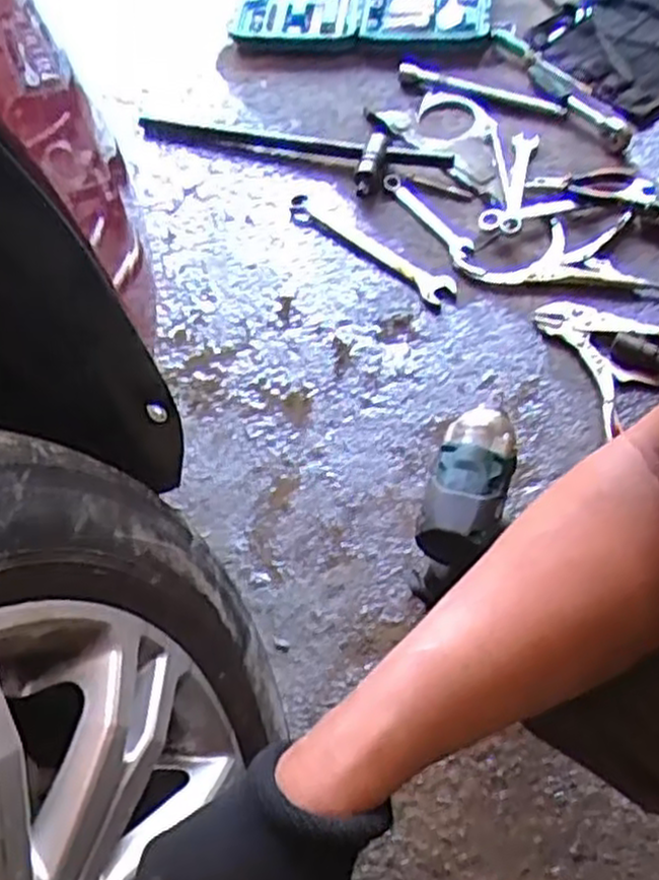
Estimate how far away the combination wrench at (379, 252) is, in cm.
101.4
